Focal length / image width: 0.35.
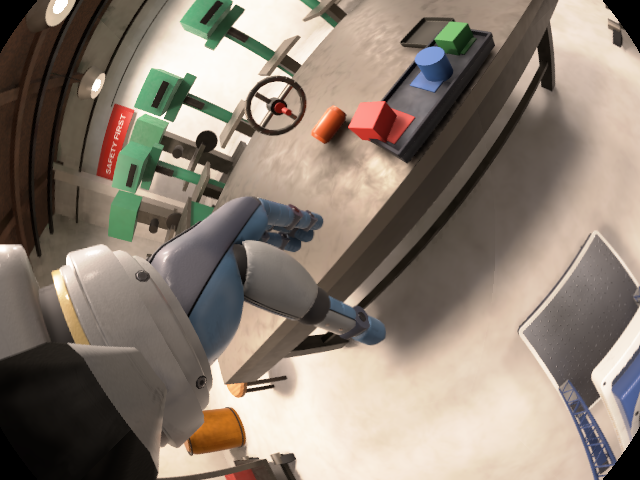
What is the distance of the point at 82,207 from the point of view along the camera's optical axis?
3.484 meters

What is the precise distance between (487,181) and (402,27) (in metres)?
0.918

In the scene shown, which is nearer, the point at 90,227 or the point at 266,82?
the point at 266,82

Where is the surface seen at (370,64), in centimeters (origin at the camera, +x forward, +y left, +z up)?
(61.6, -18.2, 63.1)

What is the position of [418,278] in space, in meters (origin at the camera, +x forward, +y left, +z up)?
(1.202, -0.573, -0.224)

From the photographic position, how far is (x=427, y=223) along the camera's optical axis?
123.3 centimetres

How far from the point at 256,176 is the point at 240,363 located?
842mm

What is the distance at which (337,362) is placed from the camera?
1.450 metres

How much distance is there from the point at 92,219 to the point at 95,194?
830 mm

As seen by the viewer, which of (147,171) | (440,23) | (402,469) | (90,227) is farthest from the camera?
(90,227)

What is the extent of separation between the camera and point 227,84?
378.3 cm

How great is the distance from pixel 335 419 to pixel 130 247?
20.565ft

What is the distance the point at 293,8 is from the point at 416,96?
18.073ft

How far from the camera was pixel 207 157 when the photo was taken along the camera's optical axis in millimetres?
3581

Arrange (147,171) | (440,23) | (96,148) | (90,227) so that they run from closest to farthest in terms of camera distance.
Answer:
(440,23) → (147,171) → (96,148) → (90,227)

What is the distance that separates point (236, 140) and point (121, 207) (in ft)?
9.967

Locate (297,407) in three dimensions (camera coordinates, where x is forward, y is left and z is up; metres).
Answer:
(1.594, 0.200, -1.491)

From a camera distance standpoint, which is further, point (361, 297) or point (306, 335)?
point (361, 297)

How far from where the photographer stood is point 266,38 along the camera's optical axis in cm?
337.1

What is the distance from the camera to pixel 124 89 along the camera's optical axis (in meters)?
2.631

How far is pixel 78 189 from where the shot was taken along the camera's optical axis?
3.007 metres

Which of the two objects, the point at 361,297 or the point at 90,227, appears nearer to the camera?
the point at 361,297

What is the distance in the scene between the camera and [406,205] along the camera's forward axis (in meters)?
0.516
